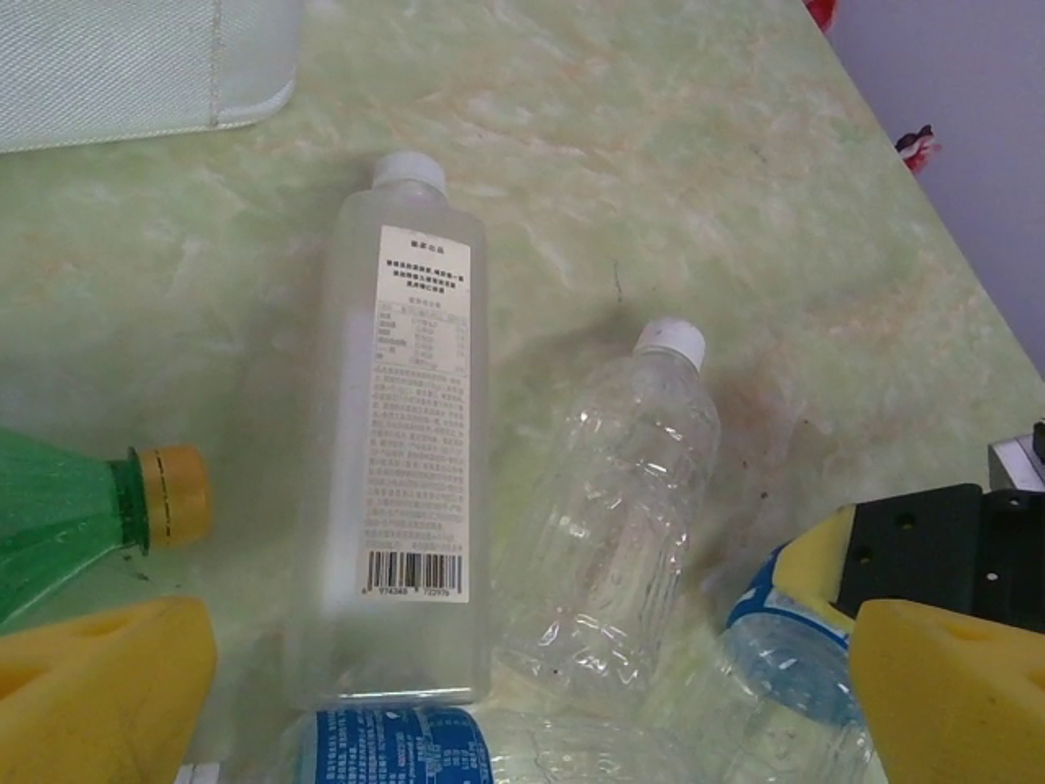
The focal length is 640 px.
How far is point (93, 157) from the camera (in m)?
0.248
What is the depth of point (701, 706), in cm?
26.6
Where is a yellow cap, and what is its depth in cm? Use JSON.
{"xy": [177, 497], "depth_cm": 18.5}
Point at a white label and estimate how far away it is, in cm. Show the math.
Pixel: (409, 425)
Edges: (369, 413), (467, 414)
Size in pixels = √((467 - 369)² + (414 - 413)²) = 98 px
Physical size ≈ 3.1 cm
Depth = focal length · physical size / size in pixels = 640 · 3.1 / 98 = 20.2 cm
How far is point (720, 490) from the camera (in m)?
0.316
